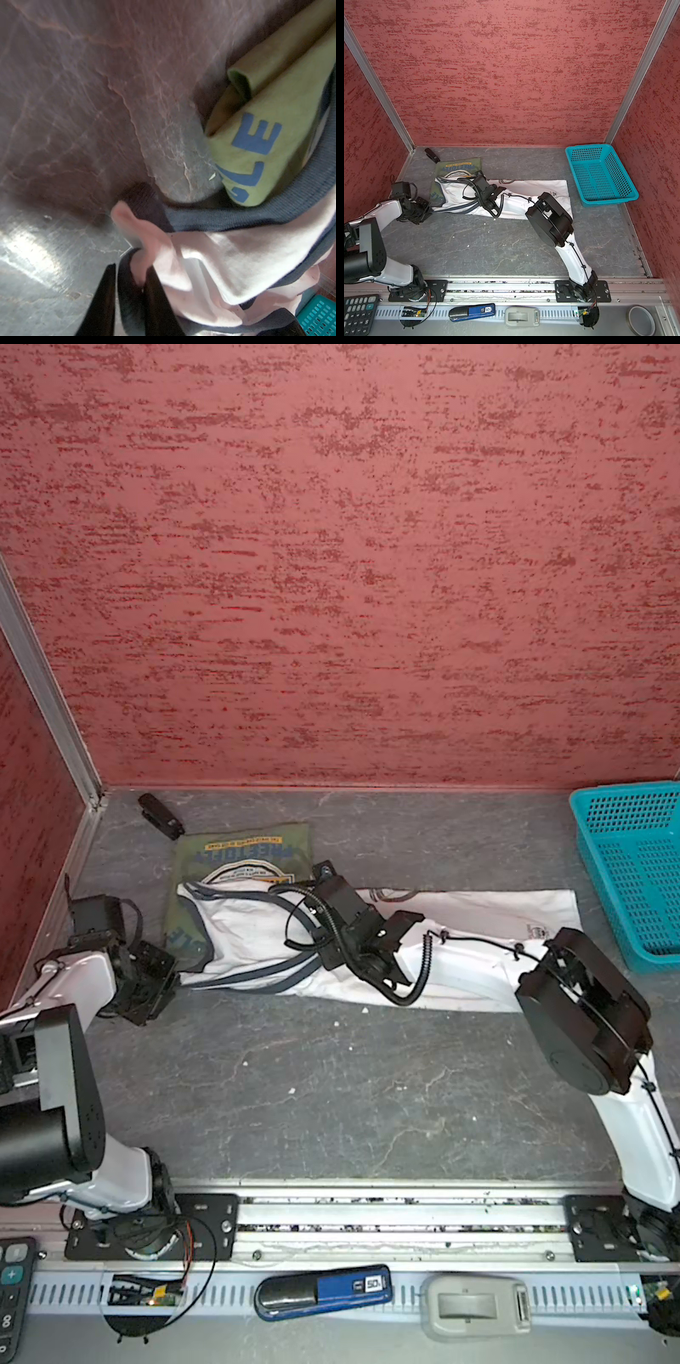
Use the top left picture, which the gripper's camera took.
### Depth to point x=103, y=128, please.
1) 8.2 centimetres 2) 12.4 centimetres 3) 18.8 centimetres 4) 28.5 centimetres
1

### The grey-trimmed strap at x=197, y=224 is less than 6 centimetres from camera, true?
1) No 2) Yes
1

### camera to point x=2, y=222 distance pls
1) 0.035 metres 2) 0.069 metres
2

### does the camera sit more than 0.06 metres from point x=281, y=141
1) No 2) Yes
2

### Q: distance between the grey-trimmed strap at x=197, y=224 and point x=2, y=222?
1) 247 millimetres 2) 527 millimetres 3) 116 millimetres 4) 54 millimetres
3

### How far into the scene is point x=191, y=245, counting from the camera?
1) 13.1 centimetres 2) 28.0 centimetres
1

